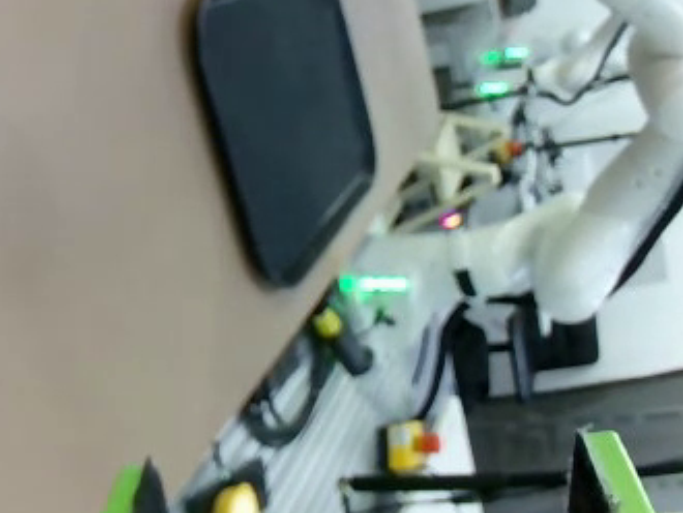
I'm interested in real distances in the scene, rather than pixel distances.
### How far is the spot at pixel (299,77) to the spot at pixel (495,125)? Round it.
187 cm

### If I'm looking through this camera, how far away is the spot at pixel (226,495)? Round it.
77 cm

### Estimate how far from the lens the spot at pixel (299,77) is. Round it.
72 cm

### Tell me if the spot at pixel (495,125) is farther away than the spot at pixel (257,183).
yes

### distance from the spot at pixel (226,495) to the spot at pixel (392,154)? Round it.
49 cm

### Estimate how far from the lens the spot at pixel (392,154) is. Round it.
100 cm

